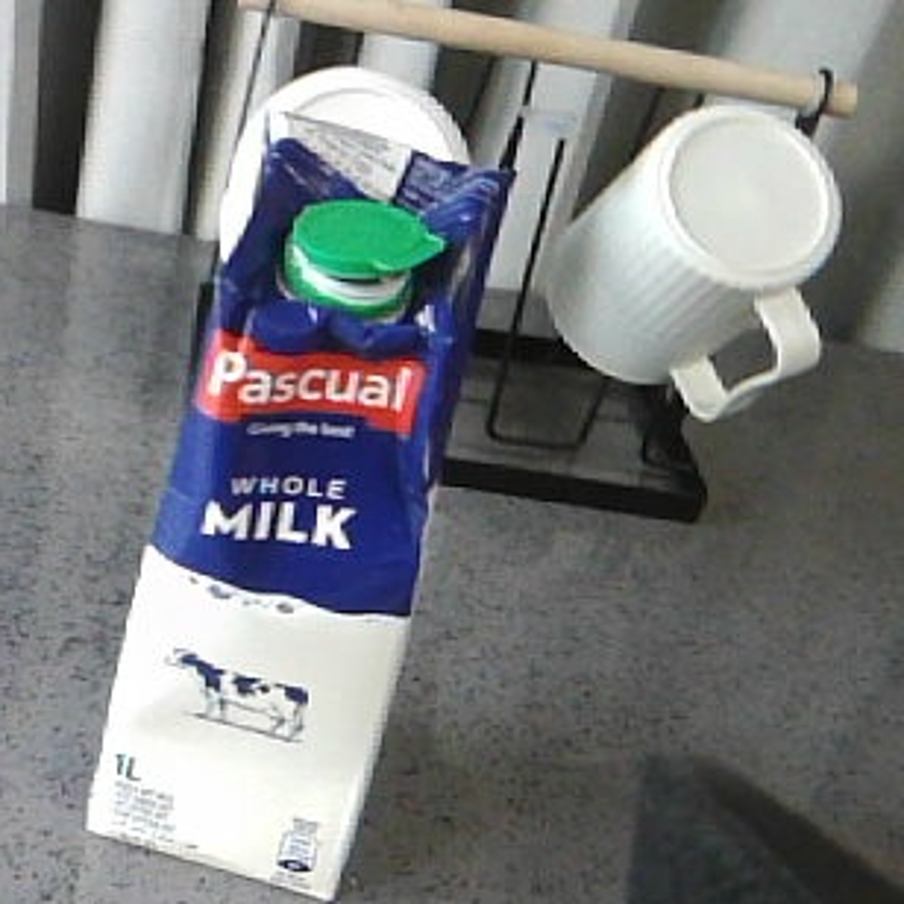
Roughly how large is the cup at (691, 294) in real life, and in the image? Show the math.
Physical size ≈ 11.6 cm
Edge pixels: (613, 374), (824, 162)
Apparent size = √((824 − 613)² + (374 − 162)²) = 299 px
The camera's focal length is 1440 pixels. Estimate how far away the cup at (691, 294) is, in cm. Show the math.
Depth = focal length × physical size / apparent size = 1440 × 11.6 / 299 = 55.9 cm
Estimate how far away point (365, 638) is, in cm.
35.7
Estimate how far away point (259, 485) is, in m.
0.339
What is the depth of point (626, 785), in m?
0.483
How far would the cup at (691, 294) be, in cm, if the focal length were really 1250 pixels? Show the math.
Depth = focal length × physical size / apparent size = 1250 × 11.6 / 299 = 48.5 cm
